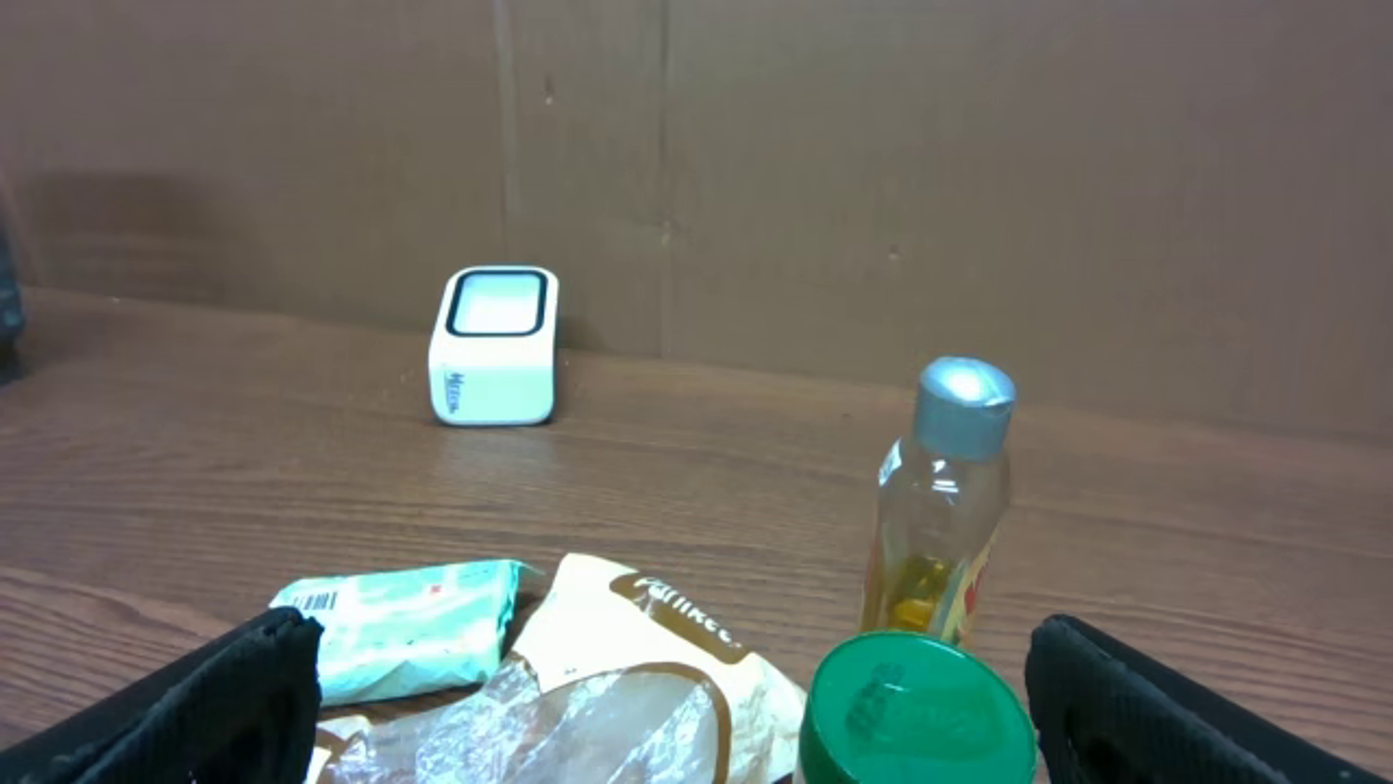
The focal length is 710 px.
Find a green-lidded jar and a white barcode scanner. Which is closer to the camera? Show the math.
Green-lidded jar: at (917, 717), depth ≈ 20.6 cm
White barcode scanner: at (490, 362), depth ≈ 50.5 cm
Comparison: 20.6 < 50.5
Closer to the camera: green-lidded jar
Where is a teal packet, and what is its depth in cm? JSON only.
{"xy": [414, 621], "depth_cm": 31.2}
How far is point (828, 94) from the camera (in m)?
0.527
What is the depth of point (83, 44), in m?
0.674
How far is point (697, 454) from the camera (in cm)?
49.9
